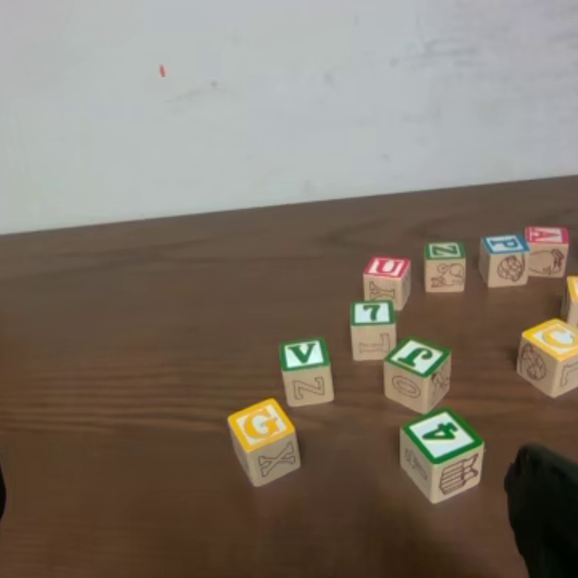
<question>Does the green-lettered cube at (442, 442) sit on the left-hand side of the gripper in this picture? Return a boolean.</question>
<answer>False</answer>
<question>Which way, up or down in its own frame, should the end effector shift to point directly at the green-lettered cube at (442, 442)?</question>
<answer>Down.</answer>
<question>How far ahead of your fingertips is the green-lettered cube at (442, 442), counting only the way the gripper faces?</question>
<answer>0.129 meters.</answer>
